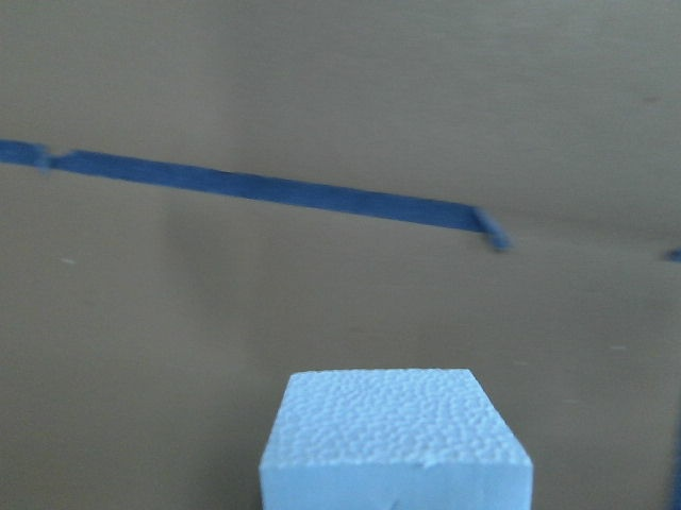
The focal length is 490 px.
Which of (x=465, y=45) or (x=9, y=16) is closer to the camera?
(x=465, y=45)

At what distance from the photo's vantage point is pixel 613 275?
0.591 ft

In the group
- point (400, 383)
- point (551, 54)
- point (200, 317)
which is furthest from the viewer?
point (200, 317)

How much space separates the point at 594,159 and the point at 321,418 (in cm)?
13.9

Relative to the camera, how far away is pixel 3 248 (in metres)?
0.21

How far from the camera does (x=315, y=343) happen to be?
0.640ft

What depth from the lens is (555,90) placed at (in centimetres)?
17.8

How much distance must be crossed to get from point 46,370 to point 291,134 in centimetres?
14.7

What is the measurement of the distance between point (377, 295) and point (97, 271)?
11.7 centimetres

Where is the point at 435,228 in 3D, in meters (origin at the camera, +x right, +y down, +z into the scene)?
(0.036, -0.009, 0.187)

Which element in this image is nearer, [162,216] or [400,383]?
[400,383]

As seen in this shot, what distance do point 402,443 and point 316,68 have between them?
0.471 feet

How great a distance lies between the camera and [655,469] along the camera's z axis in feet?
0.60

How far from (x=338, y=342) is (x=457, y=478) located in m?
0.11

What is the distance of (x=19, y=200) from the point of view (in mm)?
208

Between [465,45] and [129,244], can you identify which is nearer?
[465,45]

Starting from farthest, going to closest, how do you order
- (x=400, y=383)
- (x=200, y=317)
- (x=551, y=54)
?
(x=200, y=317) → (x=551, y=54) → (x=400, y=383)

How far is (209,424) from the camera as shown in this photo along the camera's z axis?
0.666 feet

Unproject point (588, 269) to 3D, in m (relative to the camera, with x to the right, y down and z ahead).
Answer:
(0.091, 0.006, 0.181)

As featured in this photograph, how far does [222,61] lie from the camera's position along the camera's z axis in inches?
7.56

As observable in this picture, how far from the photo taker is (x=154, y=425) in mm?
207

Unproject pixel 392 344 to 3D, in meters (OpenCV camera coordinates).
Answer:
(0.020, 0.036, 0.191)

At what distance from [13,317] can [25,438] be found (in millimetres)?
54
